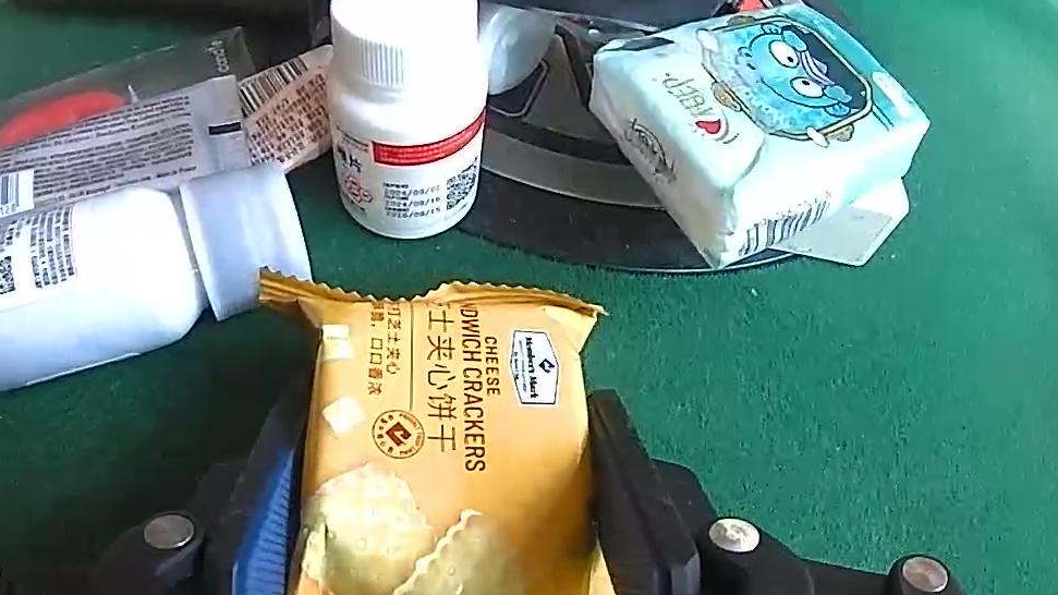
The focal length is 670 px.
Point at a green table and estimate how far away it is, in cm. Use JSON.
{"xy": [838, 407], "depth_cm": 13.4}
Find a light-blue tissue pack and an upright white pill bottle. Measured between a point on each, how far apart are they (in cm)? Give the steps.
Light-blue tissue pack: pixel (762, 123), depth ≈ 13.0 cm
Upright white pill bottle: pixel (408, 101), depth ≈ 12.2 cm
Gap in the image plane ≈ 7.4 cm
Depth gap = 13.0 − 12.2 = 0.8 cm
Distance = √(gap in the image plane² + depth gap²) = √(7.4² + 0.8²) = 7.4 cm
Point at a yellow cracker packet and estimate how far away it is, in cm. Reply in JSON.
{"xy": [440, 483], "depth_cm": 8.8}
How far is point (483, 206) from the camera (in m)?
0.16
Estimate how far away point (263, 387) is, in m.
0.13
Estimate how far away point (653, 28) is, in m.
0.15
